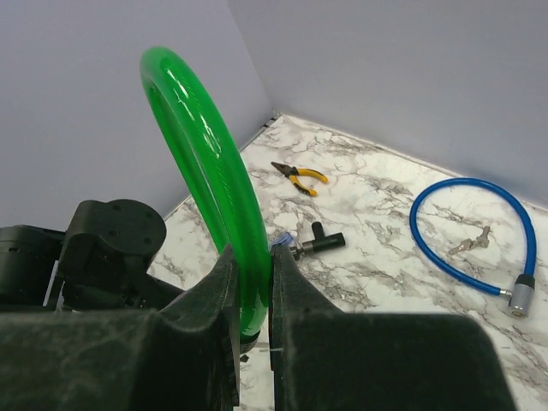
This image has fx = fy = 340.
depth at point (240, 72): 85.0 centimeters.
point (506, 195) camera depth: 55.2 centimeters.
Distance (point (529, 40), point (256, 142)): 60.5 centimeters.
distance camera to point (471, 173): 60.2 centimeters.
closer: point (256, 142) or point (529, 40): Point (529, 40).
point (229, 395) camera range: 7.8 centimeters.
